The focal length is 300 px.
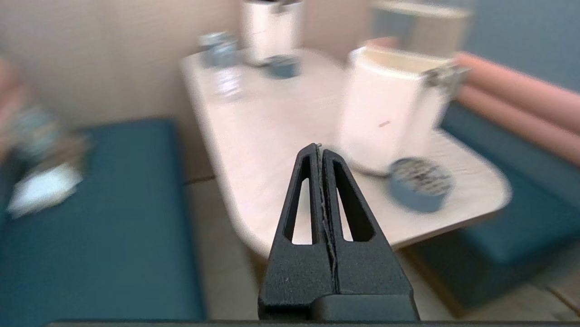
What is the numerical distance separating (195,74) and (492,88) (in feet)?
4.29

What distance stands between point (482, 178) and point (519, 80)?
0.81 metres

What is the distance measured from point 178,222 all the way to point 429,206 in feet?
2.36

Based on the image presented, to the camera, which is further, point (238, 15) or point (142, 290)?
point (238, 15)

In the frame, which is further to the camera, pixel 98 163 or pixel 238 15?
pixel 238 15

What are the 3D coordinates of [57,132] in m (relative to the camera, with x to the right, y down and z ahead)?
(-0.833, -0.127, 1.039)

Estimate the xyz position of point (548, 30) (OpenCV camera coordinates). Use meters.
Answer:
(0.981, -0.526, 1.120)

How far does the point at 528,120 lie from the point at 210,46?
139.8 centimetres

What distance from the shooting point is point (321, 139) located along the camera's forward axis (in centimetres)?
82.1

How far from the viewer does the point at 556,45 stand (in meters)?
1.11

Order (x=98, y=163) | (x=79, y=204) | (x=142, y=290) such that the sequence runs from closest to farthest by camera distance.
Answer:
(x=142, y=290) < (x=79, y=204) < (x=98, y=163)

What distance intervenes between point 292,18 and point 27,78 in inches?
43.32

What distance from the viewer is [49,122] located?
1.03 meters

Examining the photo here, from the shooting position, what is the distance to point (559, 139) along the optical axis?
1129 millimetres

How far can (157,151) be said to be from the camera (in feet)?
4.02

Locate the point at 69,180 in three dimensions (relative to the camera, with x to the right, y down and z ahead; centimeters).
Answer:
(-76.9, 4.3, 101.3)

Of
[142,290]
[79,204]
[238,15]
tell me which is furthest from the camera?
[238,15]

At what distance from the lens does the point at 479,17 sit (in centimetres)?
132.9

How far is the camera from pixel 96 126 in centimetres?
137.6

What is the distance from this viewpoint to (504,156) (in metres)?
1.40

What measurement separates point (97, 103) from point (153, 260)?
0.93 m

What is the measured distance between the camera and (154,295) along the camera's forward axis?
0.72m

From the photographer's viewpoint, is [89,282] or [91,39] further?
[91,39]
